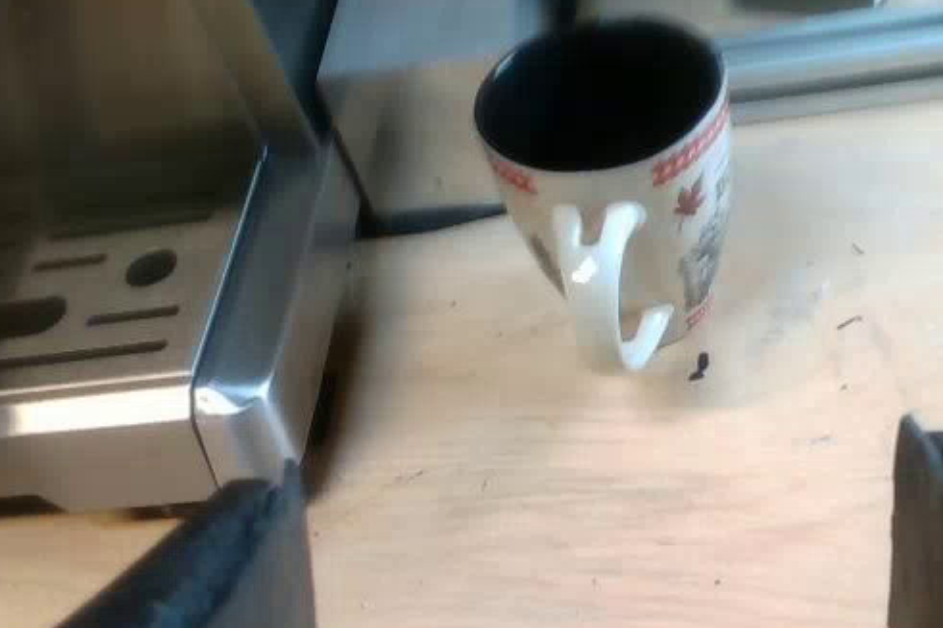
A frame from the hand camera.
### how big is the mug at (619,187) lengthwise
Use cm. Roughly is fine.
Approx. 12 cm.

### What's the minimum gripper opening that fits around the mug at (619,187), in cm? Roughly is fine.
Approx. 8 cm.

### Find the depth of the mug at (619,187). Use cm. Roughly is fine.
Approx. 35 cm.

